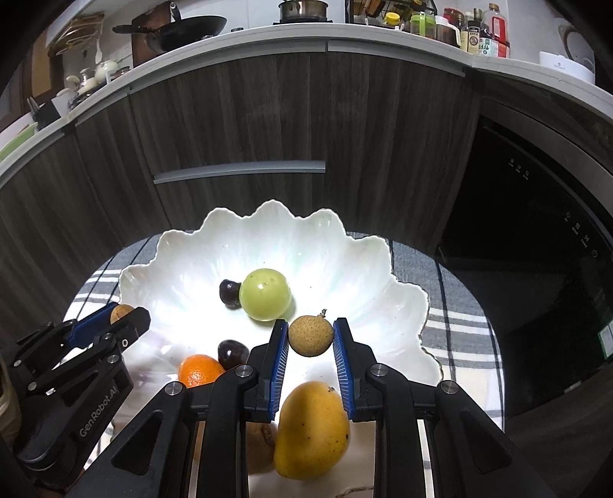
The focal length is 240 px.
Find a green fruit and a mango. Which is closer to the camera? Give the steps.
Green fruit: pixel (265, 294), depth ≈ 19.7 cm
Mango: pixel (312, 430), depth ≈ 12.1 cm
Compare the depths: 12.1 < 19.7
Answer: mango
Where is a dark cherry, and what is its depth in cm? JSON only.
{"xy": [230, 292], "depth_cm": 22.0}
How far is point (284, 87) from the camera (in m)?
0.457
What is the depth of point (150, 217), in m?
0.772
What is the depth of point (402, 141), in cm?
53.6
